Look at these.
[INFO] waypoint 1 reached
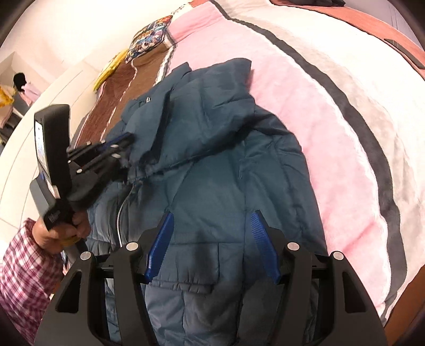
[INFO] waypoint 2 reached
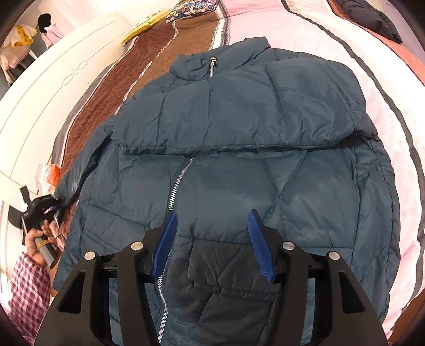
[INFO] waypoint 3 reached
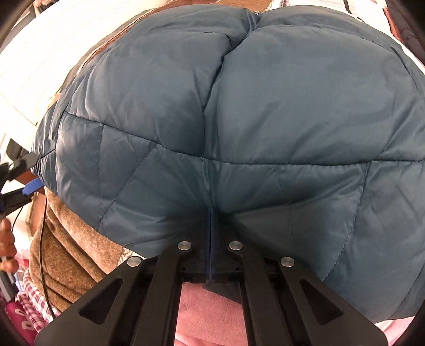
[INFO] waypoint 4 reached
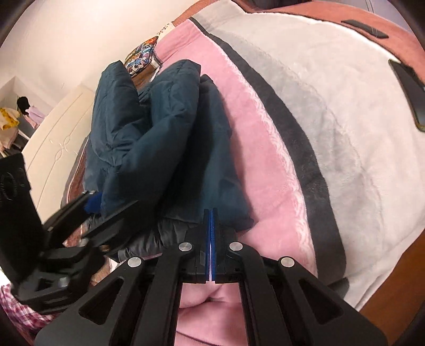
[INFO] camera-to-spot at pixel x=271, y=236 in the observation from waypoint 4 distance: 13.8 centimeters
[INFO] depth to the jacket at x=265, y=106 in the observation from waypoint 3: 7.9 centimeters
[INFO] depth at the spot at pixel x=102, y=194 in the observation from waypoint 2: 23.7 centimeters
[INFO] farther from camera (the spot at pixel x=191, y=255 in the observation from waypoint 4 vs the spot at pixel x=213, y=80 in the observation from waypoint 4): The spot at pixel x=213, y=80 in the observation from waypoint 4
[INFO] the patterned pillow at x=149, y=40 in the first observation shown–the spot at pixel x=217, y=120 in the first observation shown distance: 110.0 centimeters
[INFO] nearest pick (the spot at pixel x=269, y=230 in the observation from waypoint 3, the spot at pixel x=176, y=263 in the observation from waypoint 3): The spot at pixel x=176, y=263 in the observation from waypoint 3
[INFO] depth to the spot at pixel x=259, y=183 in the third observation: 8.8 centimeters
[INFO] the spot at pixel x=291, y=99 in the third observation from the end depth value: 15.5 centimeters
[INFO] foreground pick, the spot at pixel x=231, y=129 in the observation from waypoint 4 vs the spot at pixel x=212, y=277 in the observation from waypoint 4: The spot at pixel x=212, y=277 in the observation from waypoint 4
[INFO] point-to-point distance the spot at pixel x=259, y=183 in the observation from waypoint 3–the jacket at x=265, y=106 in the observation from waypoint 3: 4.2 centimeters
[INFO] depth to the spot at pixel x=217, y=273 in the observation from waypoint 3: 6.3 centimeters
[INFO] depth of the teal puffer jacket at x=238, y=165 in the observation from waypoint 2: 17.4 centimeters
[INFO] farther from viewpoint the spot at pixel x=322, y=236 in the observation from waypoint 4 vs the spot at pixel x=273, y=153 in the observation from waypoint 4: The spot at pixel x=273, y=153 in the observation from waypoint 4
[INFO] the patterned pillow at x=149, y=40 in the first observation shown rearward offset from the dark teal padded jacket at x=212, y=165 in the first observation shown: 57.2 centimeters
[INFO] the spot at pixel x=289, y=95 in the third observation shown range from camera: 7.2 centimeters
